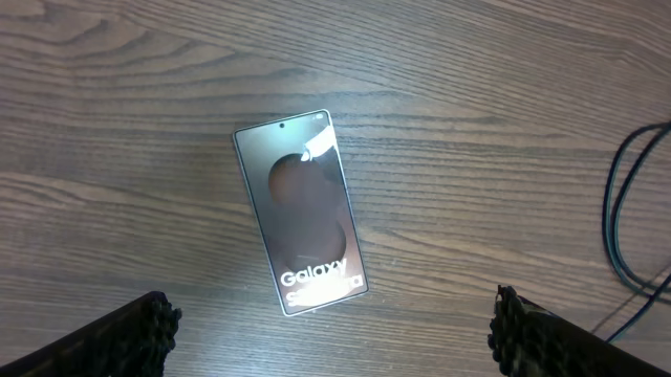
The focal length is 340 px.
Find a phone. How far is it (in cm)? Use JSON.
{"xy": [287, 147], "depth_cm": 27.2}
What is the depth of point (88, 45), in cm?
24.6
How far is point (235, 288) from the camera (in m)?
0.290
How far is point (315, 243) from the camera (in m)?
0.288
